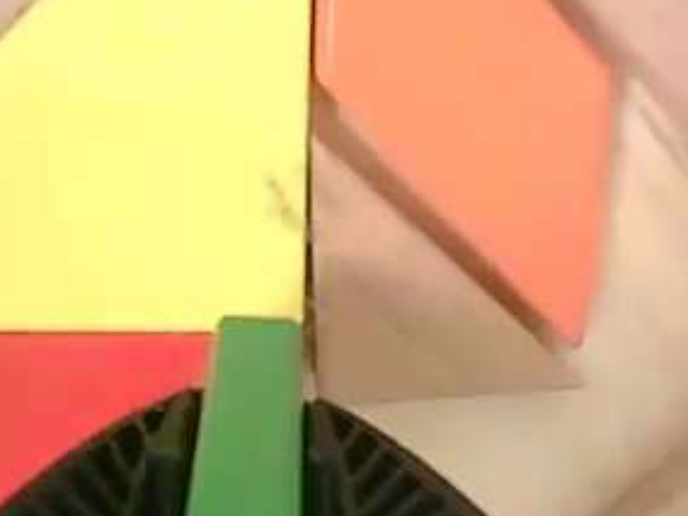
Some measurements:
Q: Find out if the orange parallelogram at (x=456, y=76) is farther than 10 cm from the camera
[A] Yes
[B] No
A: A
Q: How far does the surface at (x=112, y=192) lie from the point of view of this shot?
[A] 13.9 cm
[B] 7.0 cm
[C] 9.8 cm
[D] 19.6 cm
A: A
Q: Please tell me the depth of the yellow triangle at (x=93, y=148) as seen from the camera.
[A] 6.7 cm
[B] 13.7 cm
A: B
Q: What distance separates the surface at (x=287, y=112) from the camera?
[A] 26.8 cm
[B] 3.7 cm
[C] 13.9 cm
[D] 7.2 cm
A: C
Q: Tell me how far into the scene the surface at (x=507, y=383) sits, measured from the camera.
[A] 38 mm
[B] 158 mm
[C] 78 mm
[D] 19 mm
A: B
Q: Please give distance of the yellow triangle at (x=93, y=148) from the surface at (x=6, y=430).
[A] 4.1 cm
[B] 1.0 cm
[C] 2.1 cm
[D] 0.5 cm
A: A
